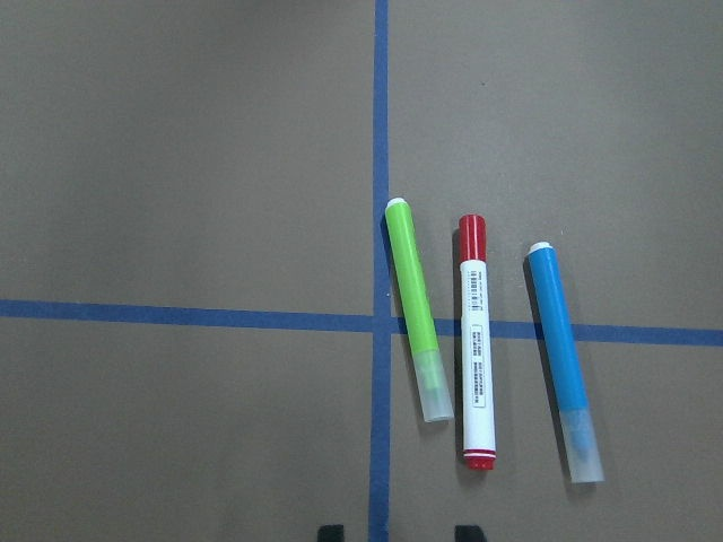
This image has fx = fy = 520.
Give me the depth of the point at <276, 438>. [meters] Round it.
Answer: The camera is 0.27 meters from the point at <276, 438>.
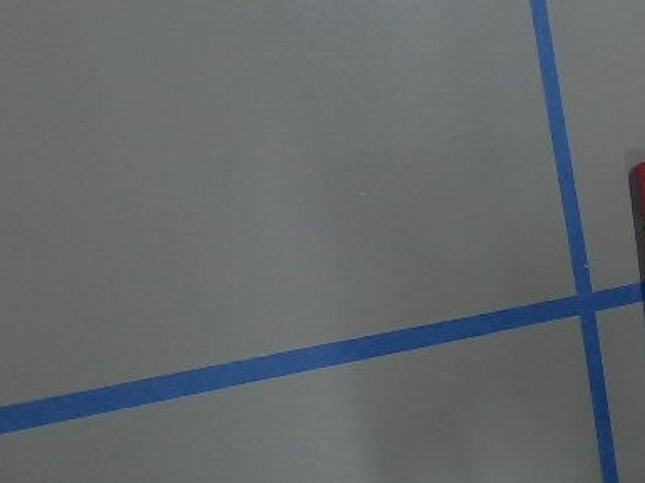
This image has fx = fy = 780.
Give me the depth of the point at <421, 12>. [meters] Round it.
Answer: The camera is 0.37 meters from the point at <421, 12>.
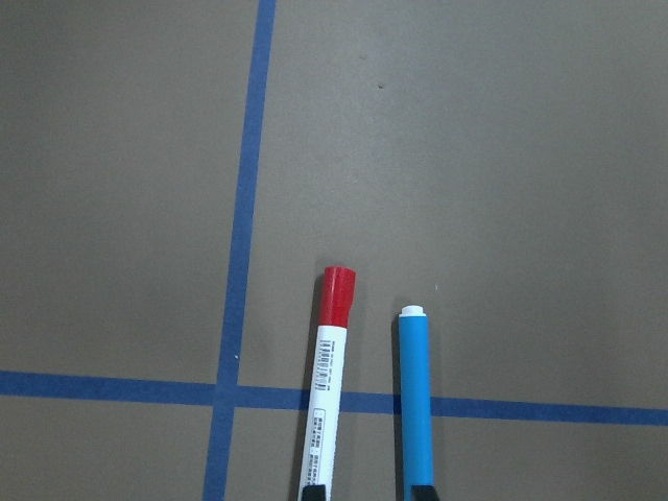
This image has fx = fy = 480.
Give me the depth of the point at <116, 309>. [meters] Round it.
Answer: The camera is 0.23 meters from the point at <116, 309>.
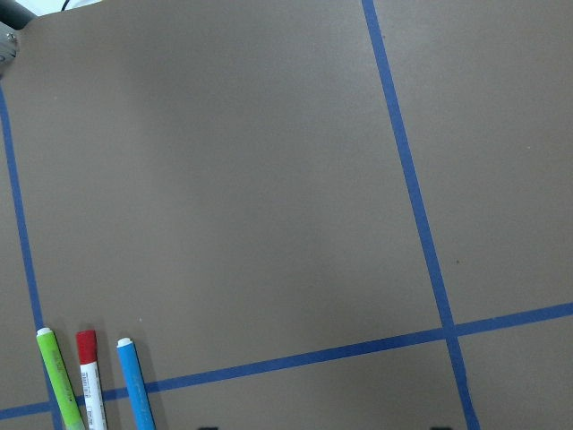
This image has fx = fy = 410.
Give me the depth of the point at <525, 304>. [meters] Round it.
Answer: The camera is 0.35 meters from the point at <525, 304>.
